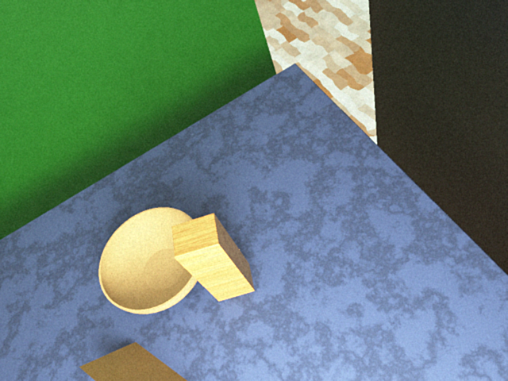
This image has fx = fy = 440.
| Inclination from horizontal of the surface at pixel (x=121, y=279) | 36° |
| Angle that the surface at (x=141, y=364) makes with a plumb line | 36° |
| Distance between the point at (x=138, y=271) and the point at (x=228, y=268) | 0.214 m |
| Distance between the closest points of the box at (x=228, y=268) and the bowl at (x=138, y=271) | 0.005 m |
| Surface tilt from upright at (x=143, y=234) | 51° |
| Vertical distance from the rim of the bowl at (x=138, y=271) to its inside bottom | 0.050 m |
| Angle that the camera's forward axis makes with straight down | 36° |
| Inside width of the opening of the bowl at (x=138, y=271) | 0.168 m |
